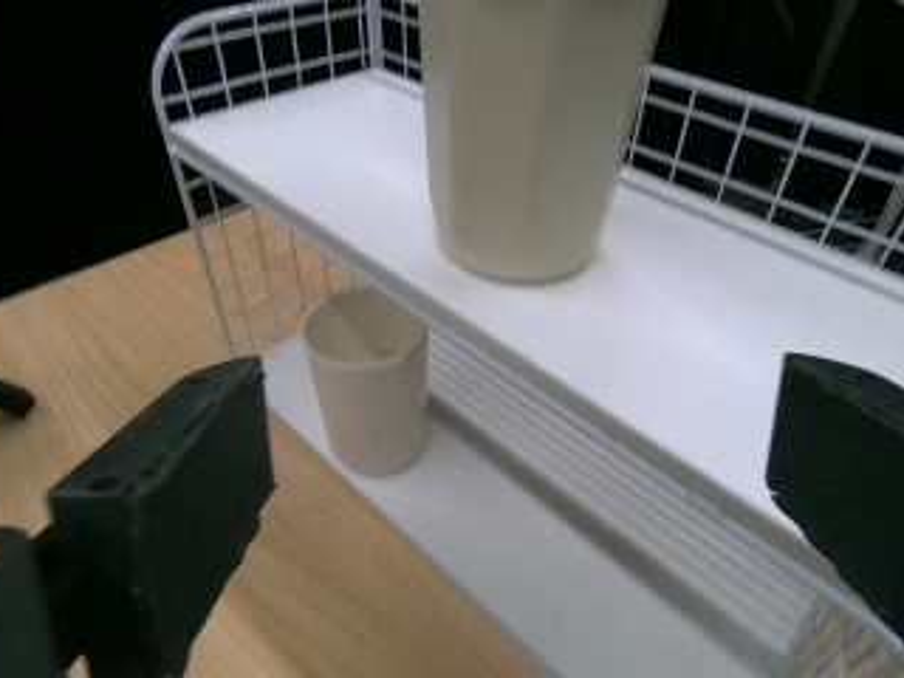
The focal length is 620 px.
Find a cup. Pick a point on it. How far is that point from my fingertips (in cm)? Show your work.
Where the fingertips would meet: at (513, 374), depth ≈ 11.2 cm
Cup: at (368, 382), depth ≈ 33.1 cm
Forward = object depth − fingertip depth = 33.1 − 11.2 = 21.9 cm
Right of the fingertips ≈ -6.1 cm
Down from the fingertips ≈ 1.7 cm
Straight-line distance = √(forward² + right² + down²) = √(21.9² + (-6.1)² + 1.7²) = 22.8 cm
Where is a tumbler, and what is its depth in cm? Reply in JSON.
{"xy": [532, 128], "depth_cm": 20.9}
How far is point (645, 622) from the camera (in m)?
0.327
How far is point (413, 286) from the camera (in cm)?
24.9
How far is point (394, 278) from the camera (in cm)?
25.5
